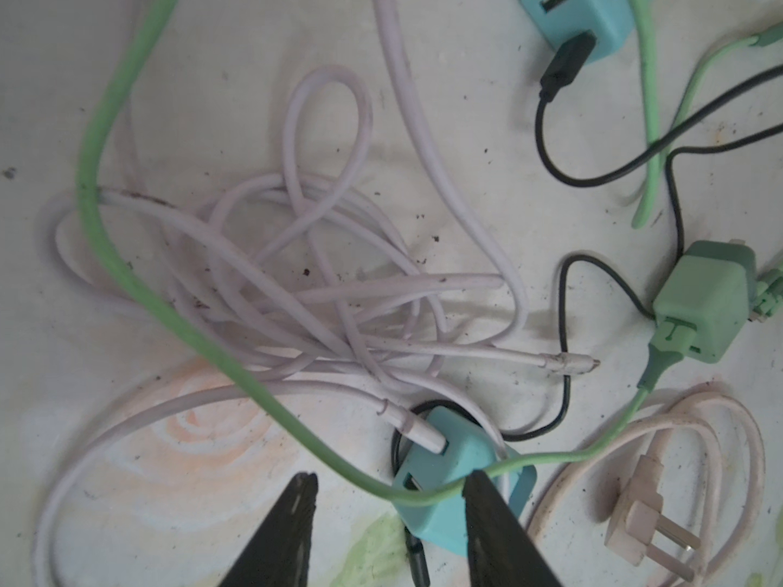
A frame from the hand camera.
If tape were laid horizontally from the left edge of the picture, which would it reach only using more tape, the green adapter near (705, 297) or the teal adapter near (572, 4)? the green adapter
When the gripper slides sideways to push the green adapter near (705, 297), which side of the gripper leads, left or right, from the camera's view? right
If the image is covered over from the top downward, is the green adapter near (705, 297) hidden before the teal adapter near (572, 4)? no
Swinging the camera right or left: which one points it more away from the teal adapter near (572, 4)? left
